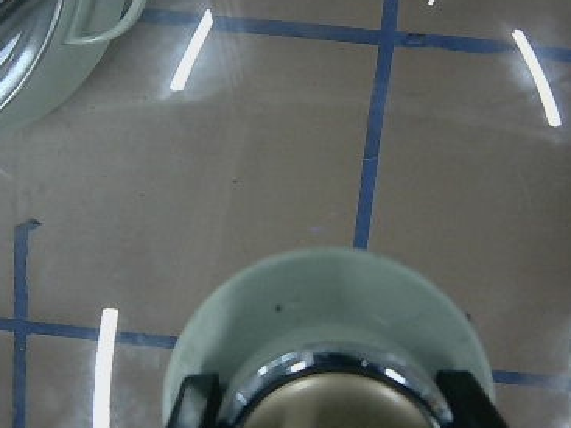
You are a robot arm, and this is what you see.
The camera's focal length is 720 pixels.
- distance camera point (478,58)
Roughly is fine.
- approximately 47 cm
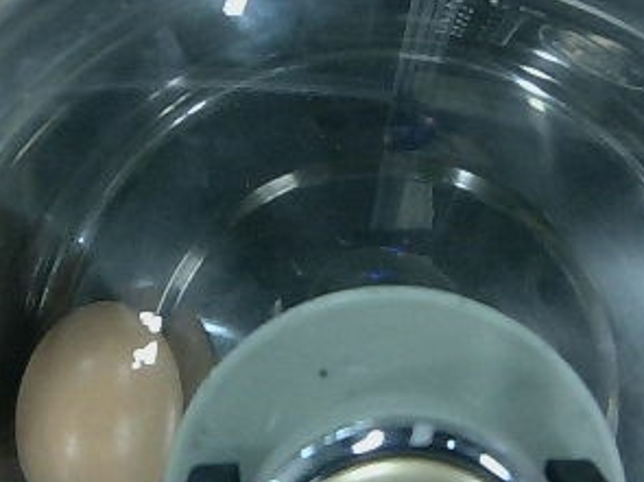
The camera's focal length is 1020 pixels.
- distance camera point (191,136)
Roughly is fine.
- approximately 27 cm
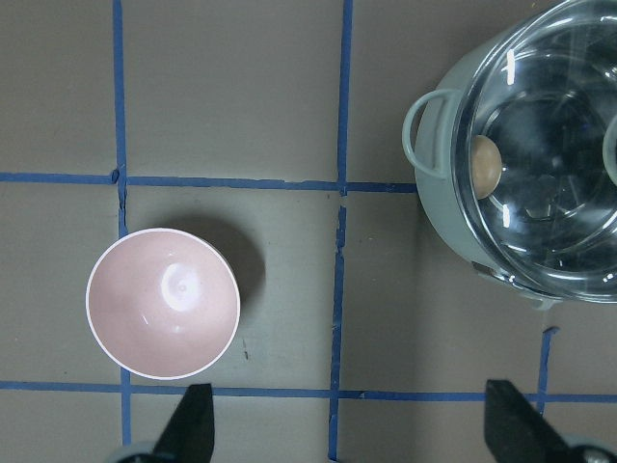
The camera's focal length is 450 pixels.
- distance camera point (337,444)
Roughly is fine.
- approximately 52 cm
